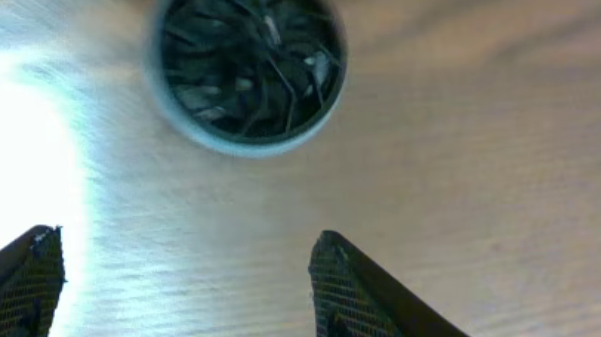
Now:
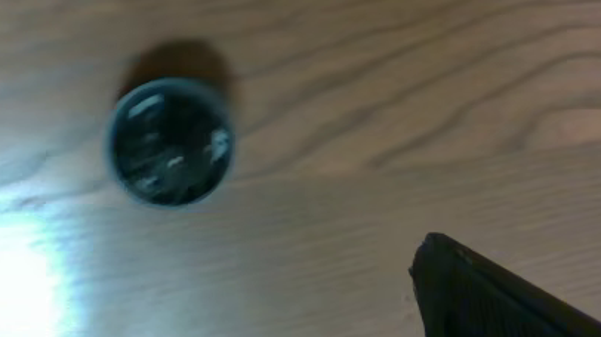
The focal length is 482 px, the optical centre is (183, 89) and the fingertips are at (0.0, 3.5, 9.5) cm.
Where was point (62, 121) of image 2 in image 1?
out of view
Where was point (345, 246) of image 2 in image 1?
[442, 156]
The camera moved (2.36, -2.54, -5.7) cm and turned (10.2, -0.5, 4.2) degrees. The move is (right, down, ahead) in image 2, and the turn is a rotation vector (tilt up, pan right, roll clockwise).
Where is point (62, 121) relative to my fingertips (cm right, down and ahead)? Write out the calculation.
In image 1: out of view, so can't triangulate
Depth by eye ≈ 20.2 cm
Right of the camera = (x − centre x) × depth / focal length = (62 − 183) × 20.2 / 482 = -5.1 cm
Down from the camera = (y − centre y) × depth / focal length = (121 − 89) × 20.2 / 482 = 1.3 cm
From the fingertips = (right, down, depth) − fingertips = (-5.1, 1.3, 20.2) − (0.0, 3.5, 9.5) = (-5.1, -2.2, 10.7) cm
Between the fingers? no
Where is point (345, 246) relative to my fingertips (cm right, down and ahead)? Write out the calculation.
In image 1: (442, 156)
Lens distortion: small
Corrected for the turn = (442, 156) rotated by (-10.2, 0.5, -4.2) degrees = (465, 227)
Disparity in x = 465 − 345 = 120 px
Pixels from centre = 465 − 183 = 282 px
Depth = (focal length × move right − pixels from centre × move ahead) / disparity = (482 × 2.36 − 282 × (-5.7)) / 120 = (1137.52 − (-1607.4)) / 120 = 2744.92 / 120 = 22.9 cm
Right of the camera = (x − centre x) × depth / focal length = (345 − 183) × 22.9 / 482 = 7.7 cm
Down from the camera = (y − centre y) × depth / focal length = (246 − 89) × 22.9 / 482 = 7.5 cm
From the fingertips = (right, down, depth) − fingertips = (7.7, 7.5, 22.9) − (0.0, 3.5, 9.5) = (7.7, 4.0, 13.4) cm
Between the fingers? no
